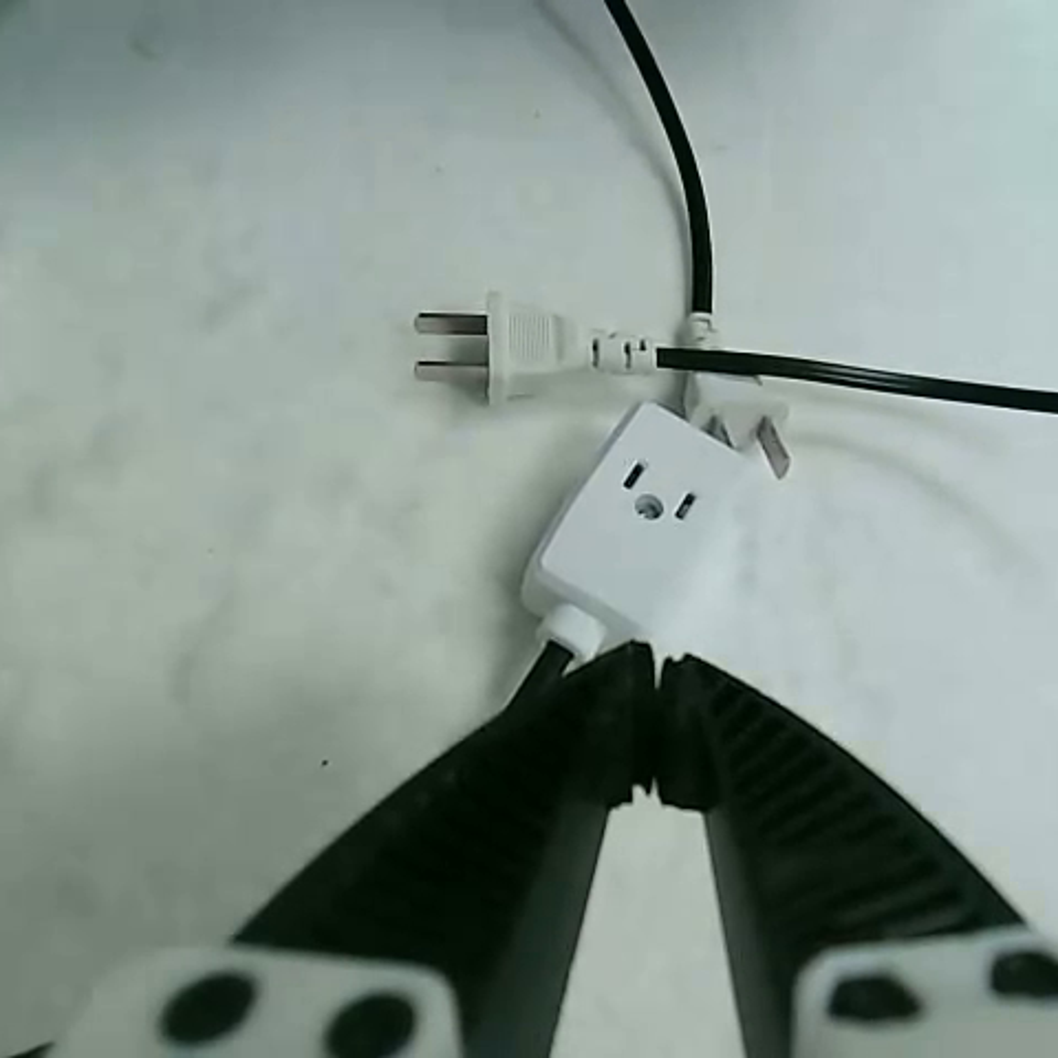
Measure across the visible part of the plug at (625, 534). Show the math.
Physical span ≈ 3.2 cm
Edge pixels: (570, 500), (695, 578)
Span in pixels = sqrt((695 - 570)^2 + (578 - 500)^2) = 147 px
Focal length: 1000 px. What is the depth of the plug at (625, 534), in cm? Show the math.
Depth = focal length * physical span / span in pixels = 1000 * 3.2 / 147 = 21.8 cm
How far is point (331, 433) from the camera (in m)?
0.229
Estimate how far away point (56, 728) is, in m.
0.182
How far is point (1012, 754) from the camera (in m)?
0.232
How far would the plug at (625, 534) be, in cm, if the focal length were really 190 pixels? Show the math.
Depth = focal length * physical span / span in pixels = 190 * 3.2 / 147 = 4.1 cm
